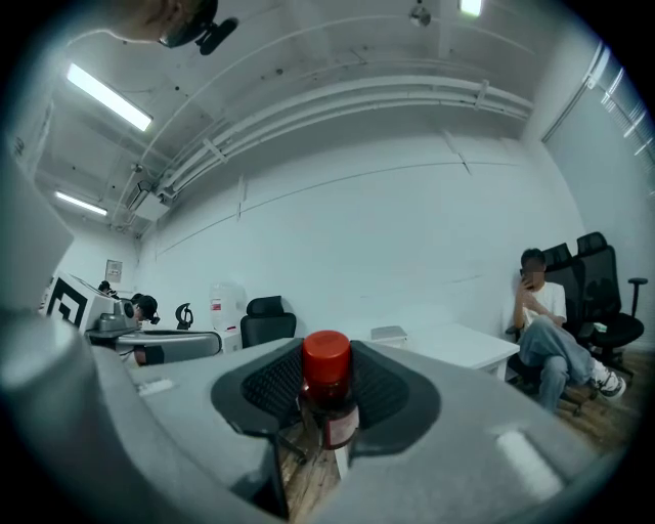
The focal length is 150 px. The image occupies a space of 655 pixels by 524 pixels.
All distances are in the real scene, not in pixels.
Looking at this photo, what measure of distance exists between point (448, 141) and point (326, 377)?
7.301 feet

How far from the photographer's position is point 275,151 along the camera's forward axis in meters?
1.690

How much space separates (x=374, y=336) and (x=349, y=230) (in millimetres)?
816

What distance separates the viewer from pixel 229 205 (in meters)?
1.671

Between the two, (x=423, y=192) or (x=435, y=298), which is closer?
(x=435, y=298)

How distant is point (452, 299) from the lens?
973 mm

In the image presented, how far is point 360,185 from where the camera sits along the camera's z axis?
1311 millimetres

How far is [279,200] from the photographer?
1488 mm

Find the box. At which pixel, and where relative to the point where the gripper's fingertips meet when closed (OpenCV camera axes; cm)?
[390, 334], offset (36.0, 37.0, 70.0)

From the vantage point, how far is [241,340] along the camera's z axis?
117.6cm

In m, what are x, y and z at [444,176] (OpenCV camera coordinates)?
(1.081, -0.790, 1.141)

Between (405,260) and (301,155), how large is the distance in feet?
5.224

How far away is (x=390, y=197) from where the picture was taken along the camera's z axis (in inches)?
48.37

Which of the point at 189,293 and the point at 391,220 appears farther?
the point at 189,293

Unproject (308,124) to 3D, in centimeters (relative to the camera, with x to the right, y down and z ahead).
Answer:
(-20.6, -136.5, 124.1)

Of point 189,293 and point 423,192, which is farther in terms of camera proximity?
point 189,293

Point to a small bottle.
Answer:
(331, 401)

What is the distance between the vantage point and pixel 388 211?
1212 mm

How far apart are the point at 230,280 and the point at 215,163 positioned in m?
1.427
